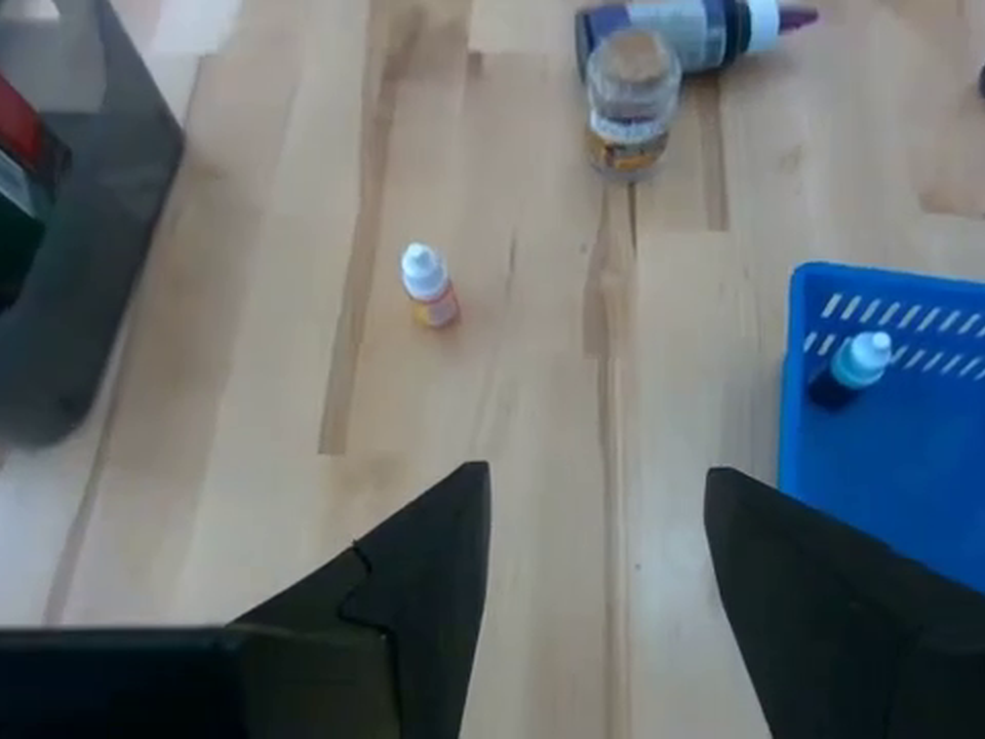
Horizontal direction the spice jar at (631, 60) must be moved in the image to align with the gripper: left.
Relative to the small bottle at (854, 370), the gripper is on the left.
The answer for where the small bottle is vertically in the image relative to the spice jar is down.
